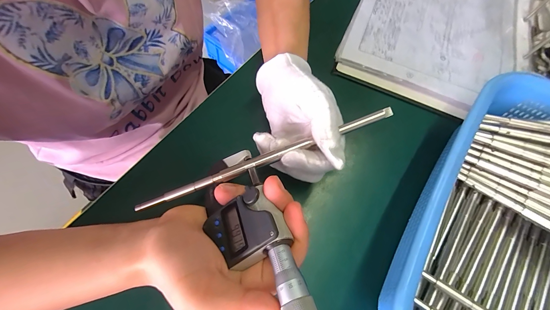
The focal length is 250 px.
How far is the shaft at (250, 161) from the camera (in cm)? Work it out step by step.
Opposite edges: (135, 208), (393, 111)
True size ≈ 21.7 cm
Size in the image = √((393 - 135)² + (208 - 111)²) = 276 px
Depth = focal length × true size / size in the image = 250 × 21.7 / 276 = 19.7 cm
